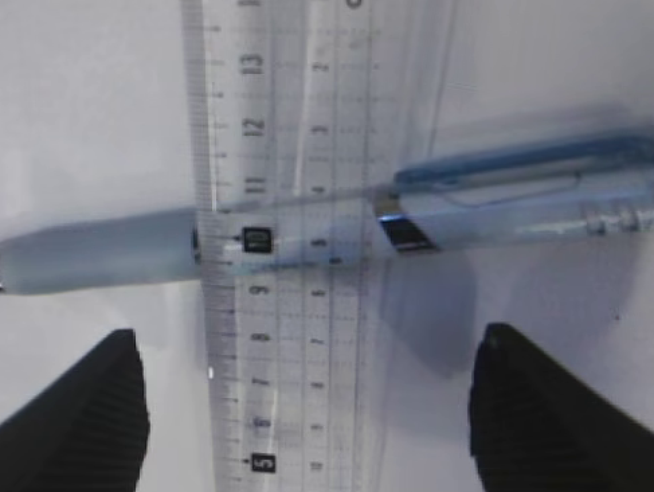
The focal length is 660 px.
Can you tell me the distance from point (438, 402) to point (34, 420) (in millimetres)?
77

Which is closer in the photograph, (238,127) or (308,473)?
(238,127)

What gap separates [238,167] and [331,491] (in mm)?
72

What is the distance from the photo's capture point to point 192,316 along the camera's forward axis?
132 mm

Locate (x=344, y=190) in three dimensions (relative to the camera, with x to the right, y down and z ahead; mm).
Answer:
(3, -10, 115)

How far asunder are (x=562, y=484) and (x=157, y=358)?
82mm

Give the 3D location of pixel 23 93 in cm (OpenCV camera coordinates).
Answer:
(-5.6, -2.8, 11.9)

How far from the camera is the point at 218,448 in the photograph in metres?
0.141

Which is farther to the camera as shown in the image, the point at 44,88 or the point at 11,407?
the point at 11,407

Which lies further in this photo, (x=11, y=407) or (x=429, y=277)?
(x=11, y=407)

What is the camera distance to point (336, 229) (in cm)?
11.5

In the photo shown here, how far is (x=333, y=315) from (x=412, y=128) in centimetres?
3.8

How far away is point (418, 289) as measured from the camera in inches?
4.92

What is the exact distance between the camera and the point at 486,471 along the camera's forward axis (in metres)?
0.115

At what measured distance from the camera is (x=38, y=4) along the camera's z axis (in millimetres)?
113

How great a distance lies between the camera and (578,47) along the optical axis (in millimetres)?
106

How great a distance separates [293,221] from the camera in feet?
0.378

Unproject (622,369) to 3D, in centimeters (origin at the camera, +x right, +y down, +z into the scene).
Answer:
(5.5, 2.3, 12.7)

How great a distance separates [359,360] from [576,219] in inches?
1.92

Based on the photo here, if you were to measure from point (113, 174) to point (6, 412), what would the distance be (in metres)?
0.063

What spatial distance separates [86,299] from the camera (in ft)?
0.437
